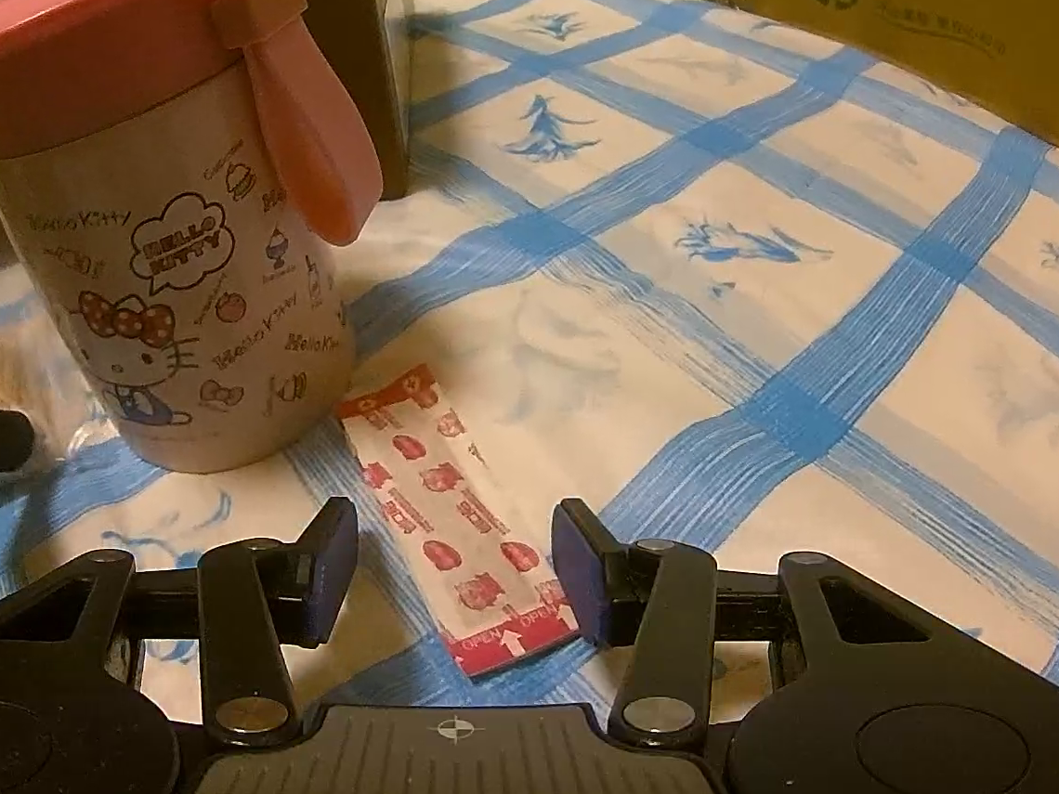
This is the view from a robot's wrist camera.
Jaw opening for the red-and-white patterned packet at [490, 588]? 28 mm
Please identify which of the blue-checked cloth at [726, 281] and the red-and-white patterned packet at [490, 588] is nearest the camera. the red-and-white patterned packet
